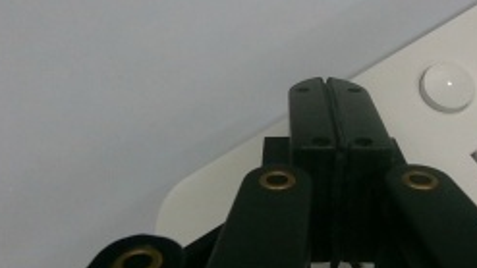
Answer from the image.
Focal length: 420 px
At a 30 mm opening, is the round button at (x=447, y=83) narrow enough for the gripper fingers?
1. No 2. Yes

2

To get the round button at (x=447, y=83) to the horizontal middle of the wrist-camera image, which way does it need to be moved sideways?
1. right 2. left

2

